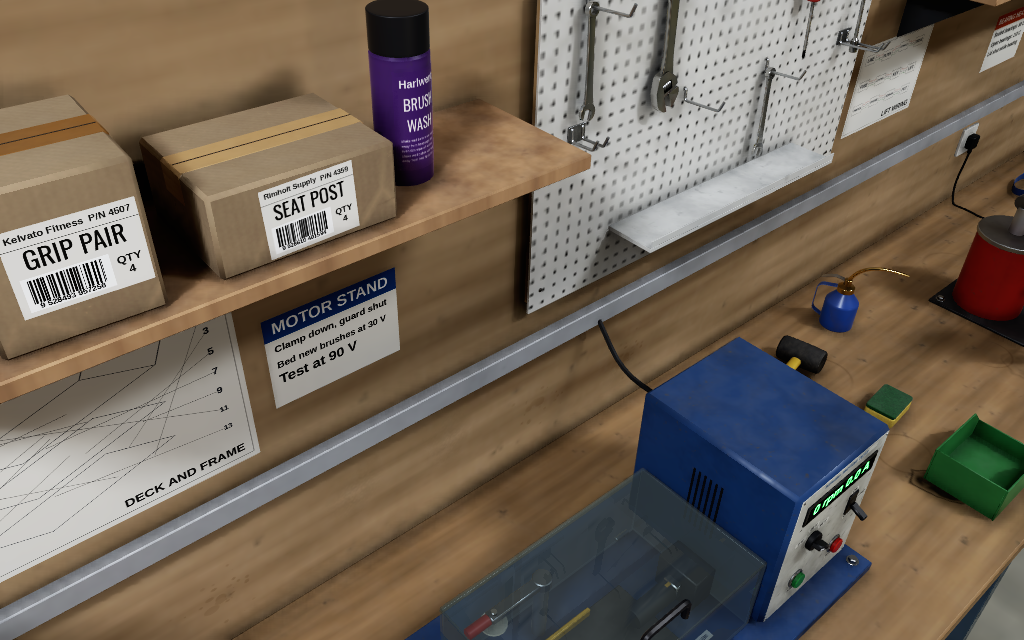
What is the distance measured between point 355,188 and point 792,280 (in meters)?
1.565

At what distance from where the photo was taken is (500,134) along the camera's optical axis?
109.9 cm

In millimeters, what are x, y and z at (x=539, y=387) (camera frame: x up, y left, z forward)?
(-128, -52, 1639)

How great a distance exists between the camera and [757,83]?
5.240 feet

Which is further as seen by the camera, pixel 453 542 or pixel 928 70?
pixel 928 70

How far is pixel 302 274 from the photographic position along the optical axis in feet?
2.792

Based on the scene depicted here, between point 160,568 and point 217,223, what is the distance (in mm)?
652

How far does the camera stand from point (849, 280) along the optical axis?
2.026 metres

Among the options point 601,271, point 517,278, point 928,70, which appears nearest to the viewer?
point 517,278

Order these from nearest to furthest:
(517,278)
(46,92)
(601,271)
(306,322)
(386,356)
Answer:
(46,92)
(306,322)
(386,356)
(517,278)
(601,271)

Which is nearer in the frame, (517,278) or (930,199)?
(517,278)

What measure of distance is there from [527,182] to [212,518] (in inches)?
25.46

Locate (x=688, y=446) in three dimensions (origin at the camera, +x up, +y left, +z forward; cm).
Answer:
(-20.0, -27.9, 136.9)

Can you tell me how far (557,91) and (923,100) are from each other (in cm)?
136.1

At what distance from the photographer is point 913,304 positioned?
2.182 m

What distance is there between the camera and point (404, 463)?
4.834 feet

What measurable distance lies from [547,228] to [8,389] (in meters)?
0.853

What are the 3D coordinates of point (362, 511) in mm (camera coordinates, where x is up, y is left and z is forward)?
(-322, 252, 1459)

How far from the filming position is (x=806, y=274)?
221.5 centimetres

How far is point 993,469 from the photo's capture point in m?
1.726

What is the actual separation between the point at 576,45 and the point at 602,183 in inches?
10.29

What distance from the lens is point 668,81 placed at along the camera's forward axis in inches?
54.22

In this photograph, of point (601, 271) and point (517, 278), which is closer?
point (517, 278)
